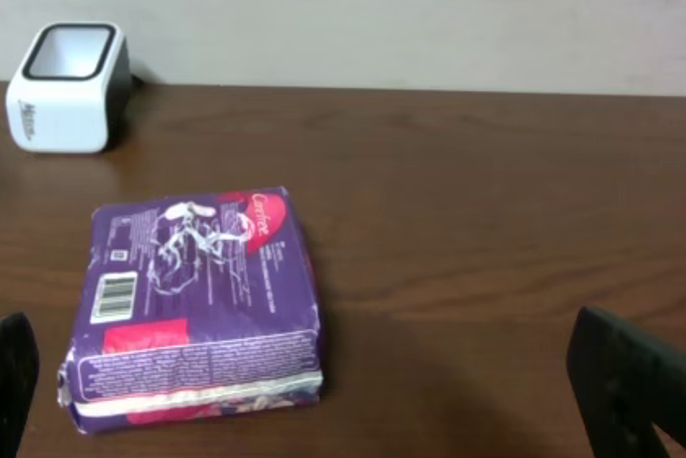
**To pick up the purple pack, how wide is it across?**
10.6 cm

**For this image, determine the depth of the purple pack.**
22.6 cm

